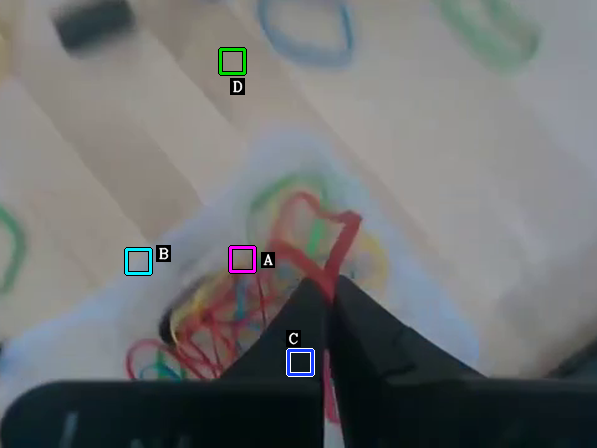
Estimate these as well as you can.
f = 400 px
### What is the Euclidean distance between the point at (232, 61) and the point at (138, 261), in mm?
~146 millimetres

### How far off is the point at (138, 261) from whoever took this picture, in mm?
~269 millimetres

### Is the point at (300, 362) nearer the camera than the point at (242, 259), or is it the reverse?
the point at (300, 362)

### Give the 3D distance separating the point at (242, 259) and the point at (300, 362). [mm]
~205 millimetres

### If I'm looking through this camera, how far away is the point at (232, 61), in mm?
~259 millimetres

